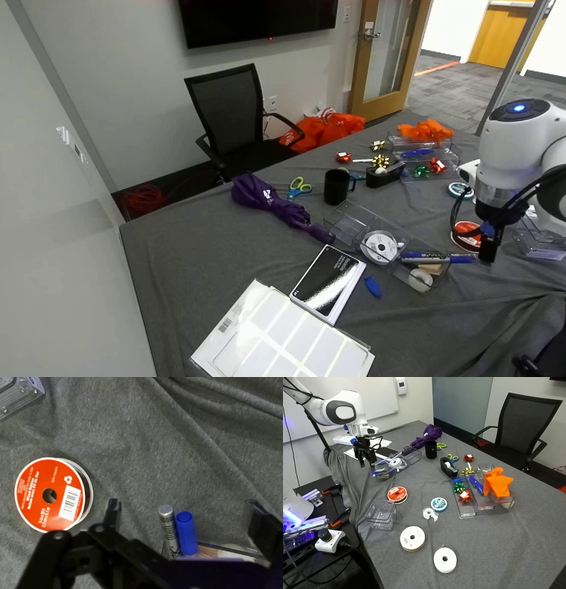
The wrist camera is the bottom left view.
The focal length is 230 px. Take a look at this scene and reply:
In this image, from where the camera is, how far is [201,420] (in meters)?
0.290

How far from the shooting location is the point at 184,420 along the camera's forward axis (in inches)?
11.35

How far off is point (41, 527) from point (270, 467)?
308mm

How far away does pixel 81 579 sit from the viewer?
342 mm

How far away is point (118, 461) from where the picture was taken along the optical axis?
0.313 metres

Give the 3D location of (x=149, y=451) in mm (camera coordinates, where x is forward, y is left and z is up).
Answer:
(305, -11, 42)

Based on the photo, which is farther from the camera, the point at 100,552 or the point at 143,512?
the point at 143,512

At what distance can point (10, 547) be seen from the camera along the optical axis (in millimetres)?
349

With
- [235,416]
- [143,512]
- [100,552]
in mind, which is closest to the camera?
[100,552]

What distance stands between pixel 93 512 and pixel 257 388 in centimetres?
25.8

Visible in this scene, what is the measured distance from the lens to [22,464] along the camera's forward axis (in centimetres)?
33.7

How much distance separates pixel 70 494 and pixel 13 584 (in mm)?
190

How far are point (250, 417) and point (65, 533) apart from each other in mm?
253

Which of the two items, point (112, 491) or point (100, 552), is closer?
point (100, 552)

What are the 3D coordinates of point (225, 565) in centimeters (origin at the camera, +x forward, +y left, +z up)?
(9.3, -3.4, -3.4)

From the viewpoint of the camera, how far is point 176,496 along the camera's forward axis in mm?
308

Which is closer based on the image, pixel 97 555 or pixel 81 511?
pixel 97 555

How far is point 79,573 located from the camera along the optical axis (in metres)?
0.113

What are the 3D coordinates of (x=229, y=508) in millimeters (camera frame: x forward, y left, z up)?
(299, -114, -33)

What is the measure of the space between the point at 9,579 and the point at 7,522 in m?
0.093

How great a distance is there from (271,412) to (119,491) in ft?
0.687

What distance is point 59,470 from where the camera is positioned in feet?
0.991

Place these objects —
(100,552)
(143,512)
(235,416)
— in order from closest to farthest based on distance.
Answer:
(100,552), (235,416), (143,512)
